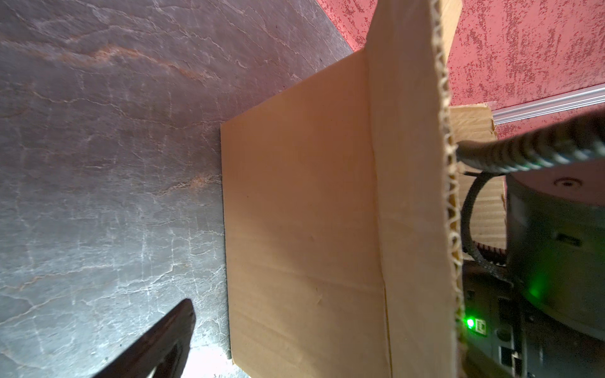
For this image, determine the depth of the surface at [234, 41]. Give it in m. Around 0.25 m.
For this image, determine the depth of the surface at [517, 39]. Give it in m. Around 0.43 m.
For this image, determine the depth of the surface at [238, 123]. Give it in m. Around 0.20 m.
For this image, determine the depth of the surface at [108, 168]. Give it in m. Around 0.16 m.
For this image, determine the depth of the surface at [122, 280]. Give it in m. Around 0.16 m.
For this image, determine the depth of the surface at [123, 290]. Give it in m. Around 0.16 m.
